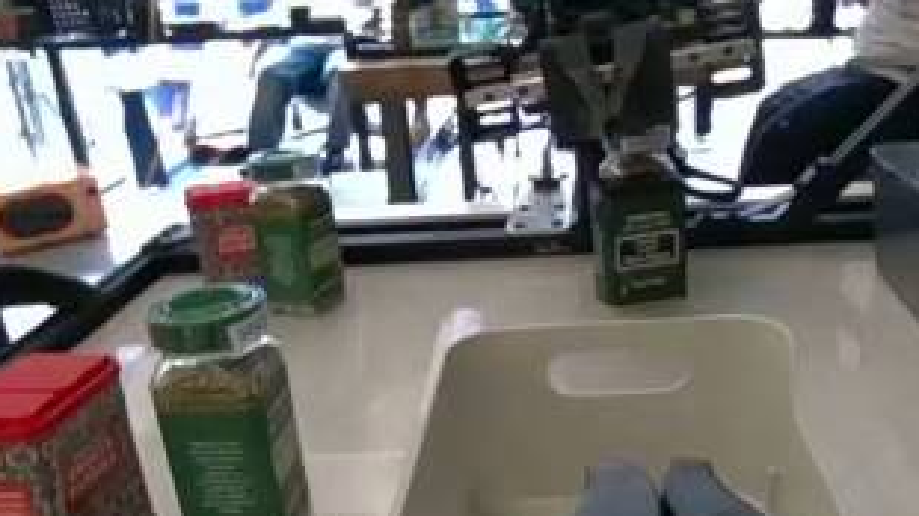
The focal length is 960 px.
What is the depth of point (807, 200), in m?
0.774
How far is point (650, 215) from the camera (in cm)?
62.4
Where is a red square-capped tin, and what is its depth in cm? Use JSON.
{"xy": [34, 440], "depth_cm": 36.3}
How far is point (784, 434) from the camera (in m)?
0.386
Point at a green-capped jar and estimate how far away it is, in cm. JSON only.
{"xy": [217, 384], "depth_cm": 37.3}
